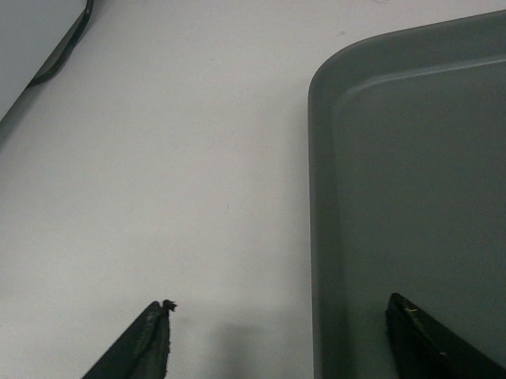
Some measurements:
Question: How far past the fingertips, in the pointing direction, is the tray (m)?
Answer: 0.080

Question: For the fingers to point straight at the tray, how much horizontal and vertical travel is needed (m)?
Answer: right 0.065 and up 0.031

